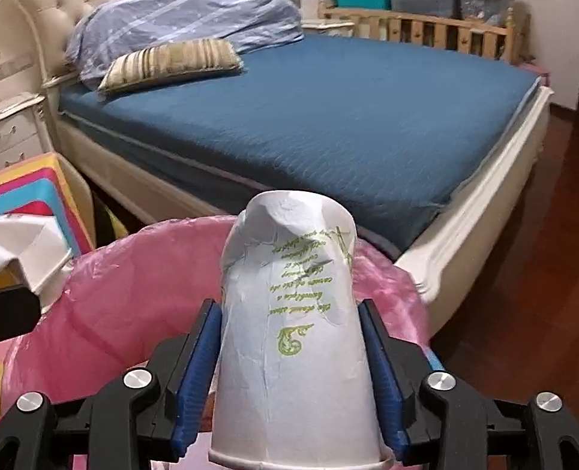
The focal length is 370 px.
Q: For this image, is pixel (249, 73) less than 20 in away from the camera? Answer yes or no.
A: No.
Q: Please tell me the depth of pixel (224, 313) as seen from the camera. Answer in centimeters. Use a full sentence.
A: From the viewpoint of this photo, pixel (224, 313) is 10.5 cm away.
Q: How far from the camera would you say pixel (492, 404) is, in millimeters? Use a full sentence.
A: The distance between the lens and pixel (492, 404) is 72 mm.
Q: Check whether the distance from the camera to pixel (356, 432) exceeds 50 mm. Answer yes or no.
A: Yes.
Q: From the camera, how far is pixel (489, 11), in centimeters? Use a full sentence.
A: The range from the camera to pixel (489, 11) is 204.9 cm.
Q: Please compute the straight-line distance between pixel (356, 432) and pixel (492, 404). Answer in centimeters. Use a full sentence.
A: As the crow flies, pixel (356, 432) to pixel (492, 404) is 3.3 cm.
